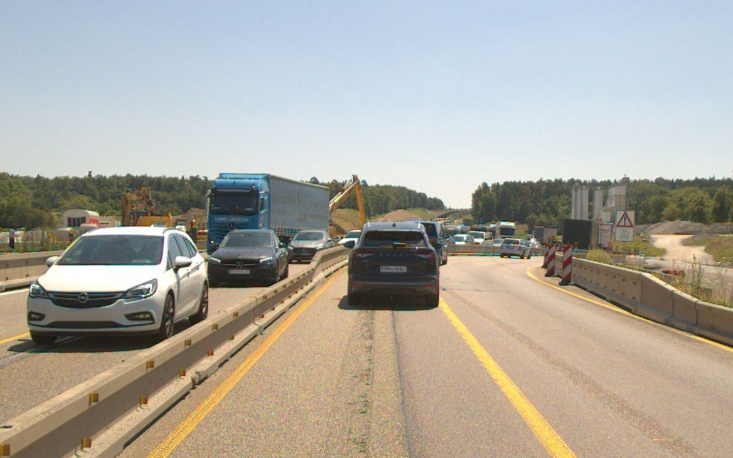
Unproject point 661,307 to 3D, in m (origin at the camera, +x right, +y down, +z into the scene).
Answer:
(5.51, 1.40, 18.72)

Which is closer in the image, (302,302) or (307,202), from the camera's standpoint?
(302,302)

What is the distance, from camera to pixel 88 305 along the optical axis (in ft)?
43.2

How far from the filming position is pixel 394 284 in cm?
1861

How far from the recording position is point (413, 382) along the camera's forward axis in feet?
32.9

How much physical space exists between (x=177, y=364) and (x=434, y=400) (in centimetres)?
229

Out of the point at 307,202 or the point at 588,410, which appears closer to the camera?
the point at 588,410

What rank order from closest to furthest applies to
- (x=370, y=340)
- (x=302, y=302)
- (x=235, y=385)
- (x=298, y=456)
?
(x=298, y=456) → (x=235, y=385) → (x=370, y=340) → (x=302, y=302)

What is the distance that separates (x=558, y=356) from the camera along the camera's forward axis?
12417mm

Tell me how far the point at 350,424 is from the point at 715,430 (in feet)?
9.35

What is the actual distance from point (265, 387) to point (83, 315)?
4206 mm

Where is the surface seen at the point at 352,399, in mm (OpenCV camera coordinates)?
(-125, 1452, 9054)

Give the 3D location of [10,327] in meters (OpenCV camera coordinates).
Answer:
(-5.43, 1.43, 15.73)

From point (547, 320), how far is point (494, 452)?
10642 mm

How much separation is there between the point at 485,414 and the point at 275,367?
3313 mm

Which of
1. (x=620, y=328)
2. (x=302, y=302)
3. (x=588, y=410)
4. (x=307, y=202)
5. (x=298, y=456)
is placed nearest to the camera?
(x=298, y=456)

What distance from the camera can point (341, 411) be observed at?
27.6ft

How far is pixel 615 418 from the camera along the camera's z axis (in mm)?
8234

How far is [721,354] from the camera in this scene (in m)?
13.3

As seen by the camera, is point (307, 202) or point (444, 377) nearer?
point (444, 377)

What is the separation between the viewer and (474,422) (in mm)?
7956

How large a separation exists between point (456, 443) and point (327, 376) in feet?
11.4

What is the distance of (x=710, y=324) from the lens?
15.6 meters
